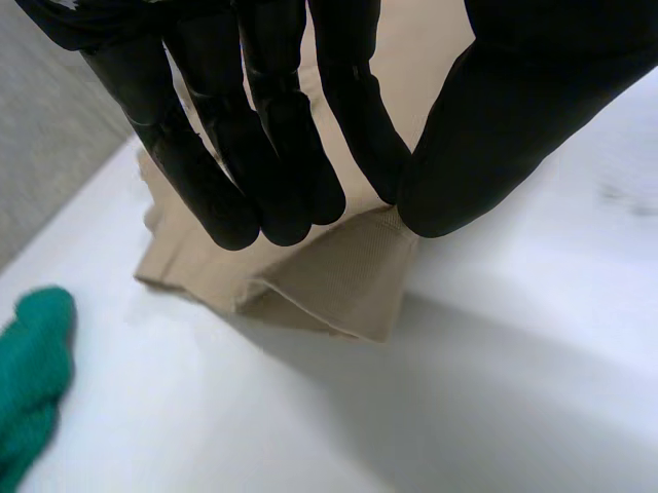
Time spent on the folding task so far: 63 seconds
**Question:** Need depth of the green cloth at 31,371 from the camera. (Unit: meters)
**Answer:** 0.292 meters

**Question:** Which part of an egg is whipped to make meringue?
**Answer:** The egg white

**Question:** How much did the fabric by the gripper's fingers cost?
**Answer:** I can't tell what the fabric cost from a photo.

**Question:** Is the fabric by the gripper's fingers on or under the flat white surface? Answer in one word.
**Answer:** On

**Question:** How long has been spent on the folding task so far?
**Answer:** So far, 63 seconds have been spent on the folding task.

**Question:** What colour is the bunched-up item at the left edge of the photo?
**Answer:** Teal green

